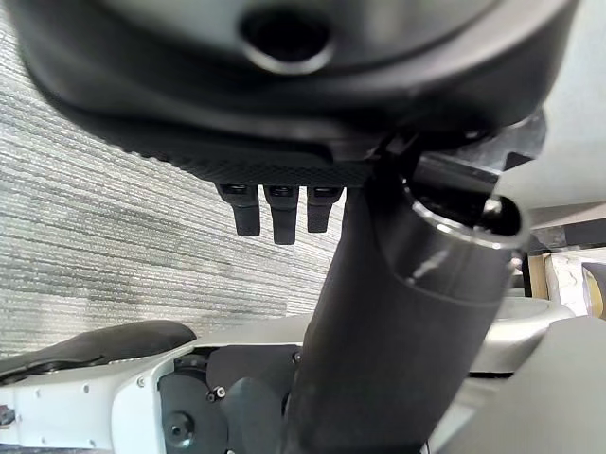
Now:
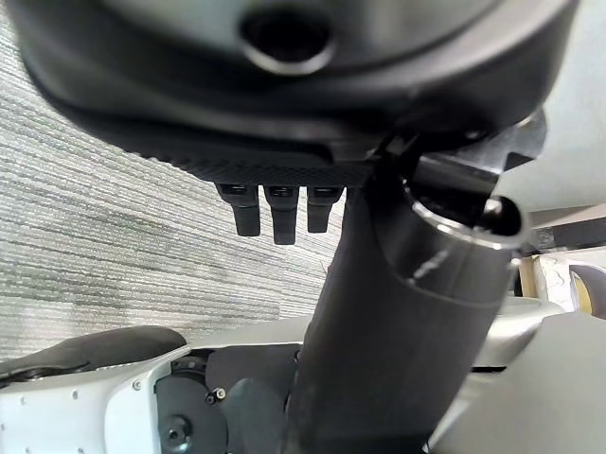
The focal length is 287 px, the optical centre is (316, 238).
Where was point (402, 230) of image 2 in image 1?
on the gripper
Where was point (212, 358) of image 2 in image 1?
[213, 357]
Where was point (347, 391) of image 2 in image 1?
moved
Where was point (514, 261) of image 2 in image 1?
on the gripper
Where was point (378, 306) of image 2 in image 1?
on the gripper
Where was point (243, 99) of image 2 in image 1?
on the gripper
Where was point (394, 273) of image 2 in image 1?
on the gripper
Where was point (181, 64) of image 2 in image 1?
on the gripper
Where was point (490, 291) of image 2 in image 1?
on the gripper
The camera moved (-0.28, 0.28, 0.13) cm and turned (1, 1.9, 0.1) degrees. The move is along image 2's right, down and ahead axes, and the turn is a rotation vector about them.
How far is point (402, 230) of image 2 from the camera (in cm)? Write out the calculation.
Match in image 1: it moves with the camera, so can't triangulate
Depth ≈ 6.5 cm
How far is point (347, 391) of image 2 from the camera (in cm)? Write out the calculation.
Match in image 1: it moved, so can't triangulate
Depth ≈ 7.9 cm
